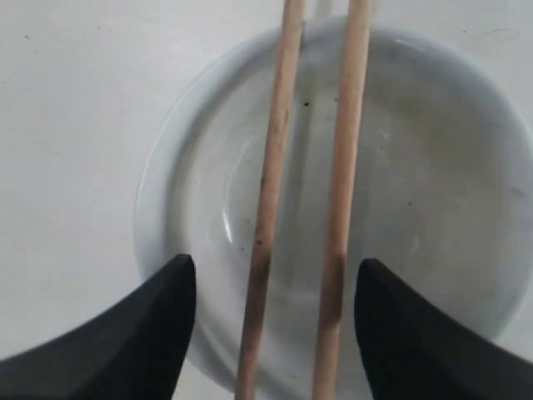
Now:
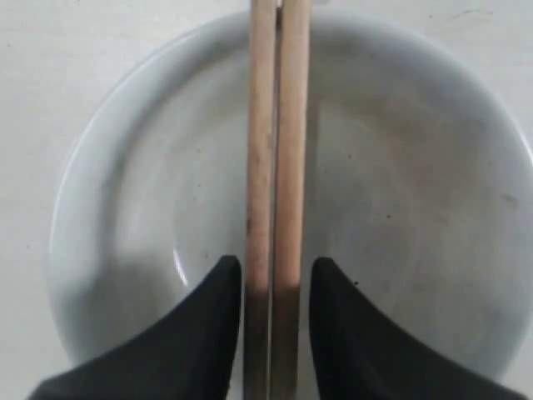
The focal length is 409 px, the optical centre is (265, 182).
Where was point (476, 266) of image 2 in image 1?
[482, 247]
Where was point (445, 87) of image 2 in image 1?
[471, 94]
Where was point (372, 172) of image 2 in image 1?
[399, 163]
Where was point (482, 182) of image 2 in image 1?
[494, 177]
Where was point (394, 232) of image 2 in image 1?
[413, 216]
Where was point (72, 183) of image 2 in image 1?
[163, 146]
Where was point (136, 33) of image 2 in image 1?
[207, 26]
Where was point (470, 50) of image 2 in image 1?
[496, 64]
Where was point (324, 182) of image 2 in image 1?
[356, 167]
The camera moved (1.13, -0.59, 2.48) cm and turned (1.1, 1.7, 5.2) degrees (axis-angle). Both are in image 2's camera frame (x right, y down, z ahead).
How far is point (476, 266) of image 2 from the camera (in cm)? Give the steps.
In image 1: (482, 247)
Lens distortion: small
Without the rotation = (482, 247) rotated by (-1.1, -1.7, -5.2) degrees = (473, 235)
Shift in y = 235 - 266 = -31 px
Pixels from centre = 235 - 182 = 53 px
Depth = (focal length × move down - pixels from centre × move ahead) / shift = (409 × (-0.59) - 53 × 2.48) / (-31) = (-241.31 - 131.44) / (-31) = -372.75 / (-31) = 12.0 cm
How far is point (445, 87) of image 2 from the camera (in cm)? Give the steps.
In image 1: (471, 94)
Lens distortion: small
Without the rotation = (471, 94) rotated by (-1.1, -1.7, -5.2) degrees = (447, 86)
Shift in x = 447 - 445 = 2 px, too small to triangulate
Estimated depth ≈ 11.1 cm
